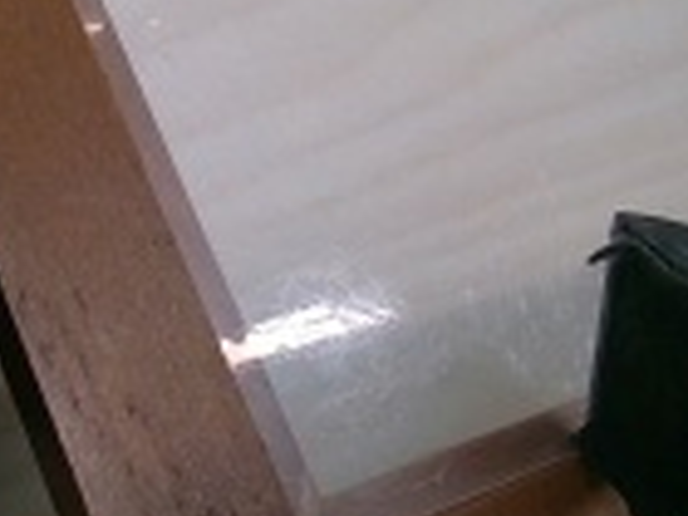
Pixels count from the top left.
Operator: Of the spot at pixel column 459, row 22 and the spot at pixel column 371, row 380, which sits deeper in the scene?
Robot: The spot at pixel column 459, row 22
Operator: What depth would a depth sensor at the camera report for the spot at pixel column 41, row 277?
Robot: Around 89 mm
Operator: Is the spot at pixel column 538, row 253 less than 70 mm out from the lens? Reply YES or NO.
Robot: NO
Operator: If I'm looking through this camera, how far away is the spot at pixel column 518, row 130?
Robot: Around 180 mm
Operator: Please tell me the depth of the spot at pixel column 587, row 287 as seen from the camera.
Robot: Around 178 mm
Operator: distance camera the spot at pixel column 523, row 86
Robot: Around 183 mm
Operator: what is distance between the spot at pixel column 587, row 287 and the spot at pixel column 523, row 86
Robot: Around 35 mm
